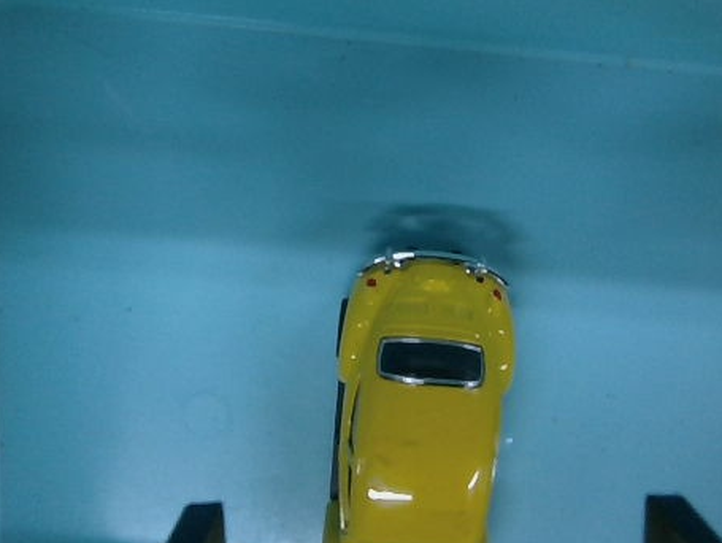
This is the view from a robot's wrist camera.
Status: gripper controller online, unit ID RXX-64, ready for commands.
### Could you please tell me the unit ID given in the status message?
It is RXX-64.

### depth of the light-blue tray located at column 153, row 350
0.218m

### How much farther from the camera is the point at column 103, row 515 than the point at column 435, row 38?
0.041m

### does the point at column 518, row 259 exceed 0.41m in distance from the camera
(Y/N)
N

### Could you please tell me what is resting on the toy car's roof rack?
The toy car doesn't actually have a roof rack; its visible roof is smooth and bare.

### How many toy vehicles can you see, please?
Just one.

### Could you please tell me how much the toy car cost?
I'm sorry, but the photo can't tell me what the toy car cost.

### Range to the point at column 618, row 138?
0.195m

